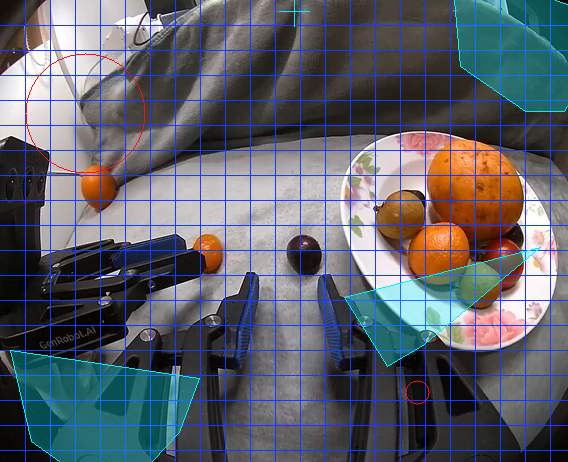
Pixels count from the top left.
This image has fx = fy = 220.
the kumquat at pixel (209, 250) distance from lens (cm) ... 15
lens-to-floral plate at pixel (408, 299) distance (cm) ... 9
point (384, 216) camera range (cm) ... 11
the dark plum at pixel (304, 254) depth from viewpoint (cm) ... 13
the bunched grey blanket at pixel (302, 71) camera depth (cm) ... 17
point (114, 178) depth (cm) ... 29
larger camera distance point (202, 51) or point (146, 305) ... point (202, 51)
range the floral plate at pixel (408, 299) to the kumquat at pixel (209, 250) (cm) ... 13
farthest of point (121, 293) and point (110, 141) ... point (110, 141)
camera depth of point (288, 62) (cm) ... 17
